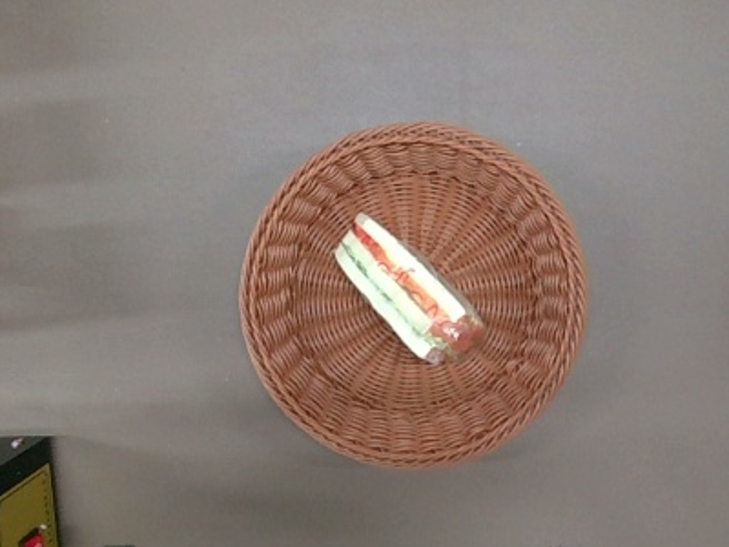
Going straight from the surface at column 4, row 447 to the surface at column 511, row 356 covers 0.443 metres.
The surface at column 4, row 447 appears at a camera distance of 0.615 metres.
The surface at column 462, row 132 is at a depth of 0.565 metres.
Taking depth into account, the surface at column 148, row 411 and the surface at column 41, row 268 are 0.155 metres apart.
